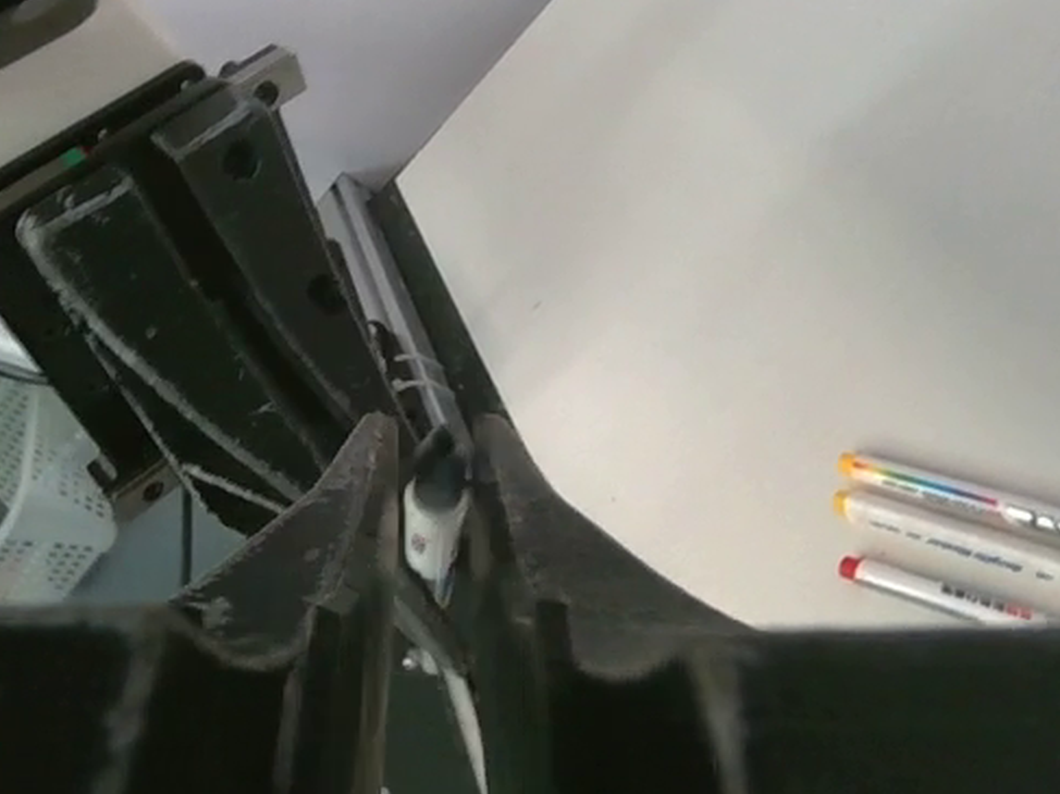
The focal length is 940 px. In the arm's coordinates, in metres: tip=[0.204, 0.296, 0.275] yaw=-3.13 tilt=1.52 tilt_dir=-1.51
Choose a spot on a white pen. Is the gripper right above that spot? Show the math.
White pen: at (902, 584)
Spot straight below the gripper: (1050, 701)
Gap right in the image ≈ -0.033 m
Gap up in the image ≈ 0.046 m
Image right, in the arm's axes = (cos(yaw), sin(yaw)) = (cos(-3.13), sin(-3.13)) = (-1.000, -0.012)
Image up, in the arm's axes = (-sin(yaw), cos(yaw)) = (0.012, -1.000)
Move = gap right × image right + gap up × image up = -0.033 × (-1.000, -0.012) + 0.046 × (0.012, -1.000) = (0.034, -0.046) m
Goal = tip + move = (0.204, 0.296) + (0.034, -0.046) = (0.238, 0.250) m
Distance to move = √(0.034² + (-0.046)²) = 0.057 m
Lined up (within 0.02 m)? 0.057 ≥ 0.02, so no
